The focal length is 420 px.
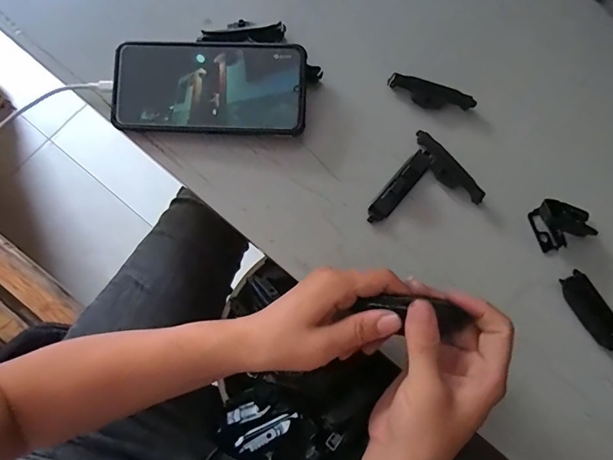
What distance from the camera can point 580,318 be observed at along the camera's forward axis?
0.349 meters

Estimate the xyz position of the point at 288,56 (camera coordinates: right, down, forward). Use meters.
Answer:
(-0.016, -0.155, 0.371)

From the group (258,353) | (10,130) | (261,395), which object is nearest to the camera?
(258,353)

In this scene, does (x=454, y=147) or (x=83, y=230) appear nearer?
(x=454, y=147)

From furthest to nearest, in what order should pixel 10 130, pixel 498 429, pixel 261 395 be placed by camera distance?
1. pixel 10 130
2. pixel 261 395
3. pixel 498 429

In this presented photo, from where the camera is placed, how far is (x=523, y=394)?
1.155 ft

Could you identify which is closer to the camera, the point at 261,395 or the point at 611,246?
the point at 611,246

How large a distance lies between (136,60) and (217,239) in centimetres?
24.0

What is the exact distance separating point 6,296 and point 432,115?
0.677 metres

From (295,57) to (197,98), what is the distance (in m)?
0.095

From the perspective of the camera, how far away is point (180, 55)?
0.373 m

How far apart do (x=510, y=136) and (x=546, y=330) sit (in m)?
0.176

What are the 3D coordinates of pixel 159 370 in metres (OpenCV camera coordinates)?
(-0.102, 0.097, 0.288)

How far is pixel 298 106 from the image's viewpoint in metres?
0.369

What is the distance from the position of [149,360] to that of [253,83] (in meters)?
0.243

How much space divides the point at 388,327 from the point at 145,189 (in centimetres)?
96.9

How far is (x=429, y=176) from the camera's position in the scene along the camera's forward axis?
0.375 metres

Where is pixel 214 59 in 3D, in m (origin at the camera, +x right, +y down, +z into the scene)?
(-0.083, -0.153, 0.373)

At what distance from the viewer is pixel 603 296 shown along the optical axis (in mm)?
352

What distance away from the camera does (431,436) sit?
24.4 centimetres

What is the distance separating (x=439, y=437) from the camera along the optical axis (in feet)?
0.800

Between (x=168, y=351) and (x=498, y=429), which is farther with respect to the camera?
(x=498, y=429)

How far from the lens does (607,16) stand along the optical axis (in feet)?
1.364
